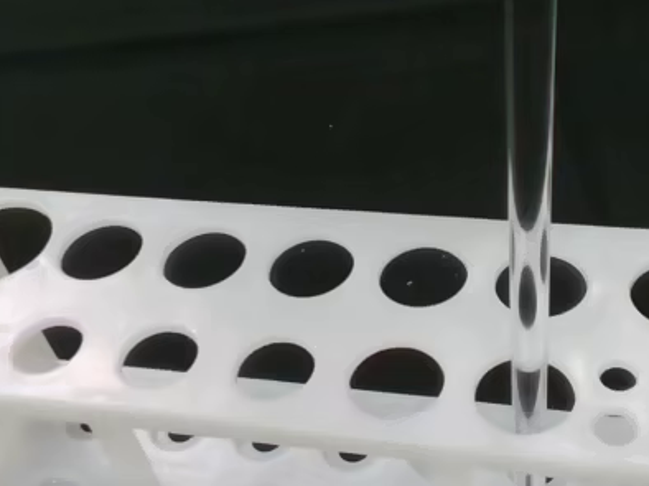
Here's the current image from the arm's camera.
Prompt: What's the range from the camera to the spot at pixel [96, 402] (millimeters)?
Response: 229 millimeters

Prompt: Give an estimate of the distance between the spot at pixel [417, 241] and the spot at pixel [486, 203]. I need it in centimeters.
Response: 14.2 centimeters

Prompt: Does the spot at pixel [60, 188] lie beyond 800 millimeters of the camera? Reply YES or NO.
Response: NO

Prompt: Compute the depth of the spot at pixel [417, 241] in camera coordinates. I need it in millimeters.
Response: 252 millimeters

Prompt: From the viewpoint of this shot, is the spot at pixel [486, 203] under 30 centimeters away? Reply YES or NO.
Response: NO

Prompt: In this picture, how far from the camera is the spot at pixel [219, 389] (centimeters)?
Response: 22.7 centimeters

